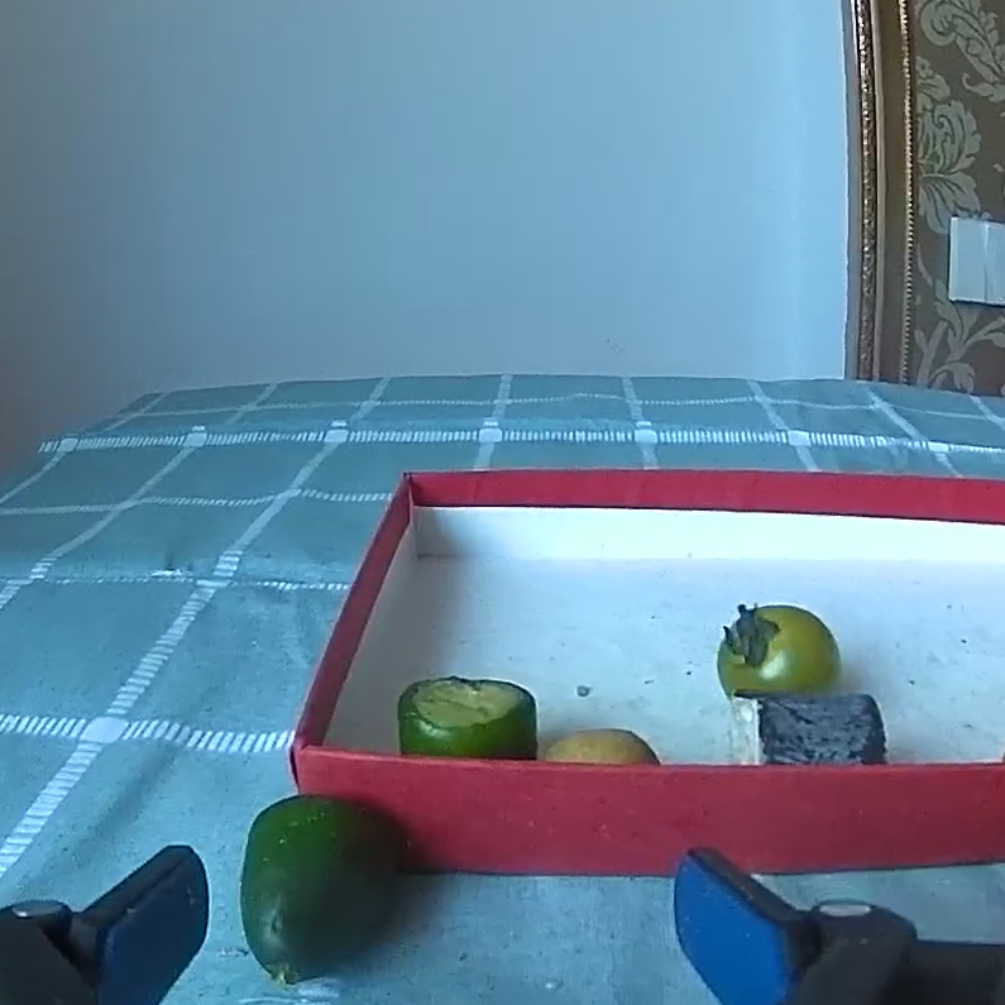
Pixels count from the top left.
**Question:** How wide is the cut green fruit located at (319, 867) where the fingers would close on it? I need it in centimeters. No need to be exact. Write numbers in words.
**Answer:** three centimetres

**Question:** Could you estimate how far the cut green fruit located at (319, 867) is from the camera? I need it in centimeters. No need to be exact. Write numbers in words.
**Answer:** eighteen centimetres

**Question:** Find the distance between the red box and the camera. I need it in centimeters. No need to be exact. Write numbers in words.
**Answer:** thirty-five centimetres

